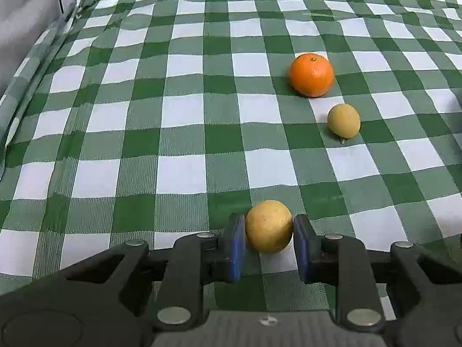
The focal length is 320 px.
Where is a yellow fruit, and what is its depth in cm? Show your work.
Position in the image: (268, 225)
Endpoints: (268, 199), (268, 254)
Size in pixels = 254 - 199 = 55 px
True size ≈ 2.6 cm
Distance = focal length · true size / size in pixels = 320 · 2.6 / 55 = 15.1 cm
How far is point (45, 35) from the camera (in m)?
0.276
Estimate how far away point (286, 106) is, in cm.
26.4
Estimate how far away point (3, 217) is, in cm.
16.2
